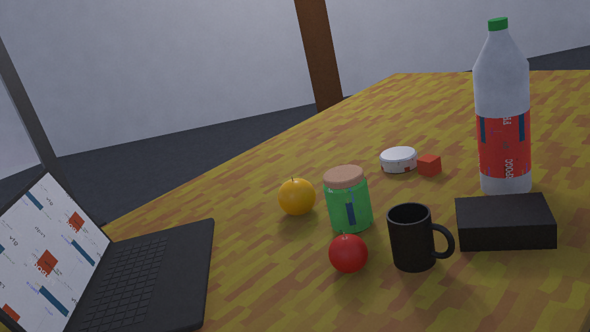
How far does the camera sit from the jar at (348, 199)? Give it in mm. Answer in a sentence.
It's about 783 millimeters away.
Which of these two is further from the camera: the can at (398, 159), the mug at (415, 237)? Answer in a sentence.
The can is further away.
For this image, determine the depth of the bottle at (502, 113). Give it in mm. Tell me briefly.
About 752 millimeters.
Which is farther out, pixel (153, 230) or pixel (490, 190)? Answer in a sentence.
It would be pixel (153, 230).
